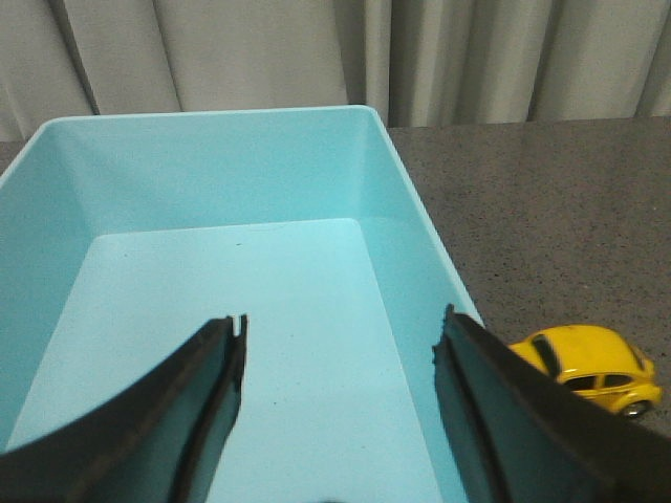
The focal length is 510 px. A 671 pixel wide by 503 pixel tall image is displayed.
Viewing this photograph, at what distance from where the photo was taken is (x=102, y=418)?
0.242 ft

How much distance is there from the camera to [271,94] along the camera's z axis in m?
0.574

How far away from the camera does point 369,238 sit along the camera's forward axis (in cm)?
40.0

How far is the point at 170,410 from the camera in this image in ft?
0.258

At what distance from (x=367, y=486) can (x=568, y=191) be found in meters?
0.358

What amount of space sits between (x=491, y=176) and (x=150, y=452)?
49.1 centimetres

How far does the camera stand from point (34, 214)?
12.96 inches

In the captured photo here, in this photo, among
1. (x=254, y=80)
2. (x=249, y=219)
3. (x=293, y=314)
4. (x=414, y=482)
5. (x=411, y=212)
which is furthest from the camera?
(x=254, y=80)

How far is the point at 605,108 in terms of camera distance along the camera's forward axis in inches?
24.87

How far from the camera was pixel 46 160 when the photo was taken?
0.354 metres

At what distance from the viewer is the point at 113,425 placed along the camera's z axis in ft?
0.236

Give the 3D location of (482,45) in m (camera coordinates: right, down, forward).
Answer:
(0.168, -0.210, 0.595)

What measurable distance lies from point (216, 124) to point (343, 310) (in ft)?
0.548

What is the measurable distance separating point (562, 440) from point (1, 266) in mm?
307

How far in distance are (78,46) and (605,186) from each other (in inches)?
21.07

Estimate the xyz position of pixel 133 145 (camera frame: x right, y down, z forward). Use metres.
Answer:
(-0.151, -0.062, 0.385)

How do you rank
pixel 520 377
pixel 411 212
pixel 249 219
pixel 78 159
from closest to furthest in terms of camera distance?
pixel 520 377, pixel 411 212, pixel 78 159, pixel 249 219

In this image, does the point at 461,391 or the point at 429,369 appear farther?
the point at 429,369

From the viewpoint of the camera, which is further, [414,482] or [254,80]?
[254,80]

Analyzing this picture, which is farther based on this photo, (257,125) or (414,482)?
(257,125)

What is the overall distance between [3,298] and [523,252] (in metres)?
0.361

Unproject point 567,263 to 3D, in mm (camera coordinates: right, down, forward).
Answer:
(182, 28, 407)

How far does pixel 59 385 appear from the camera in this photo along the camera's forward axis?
0.304 metres
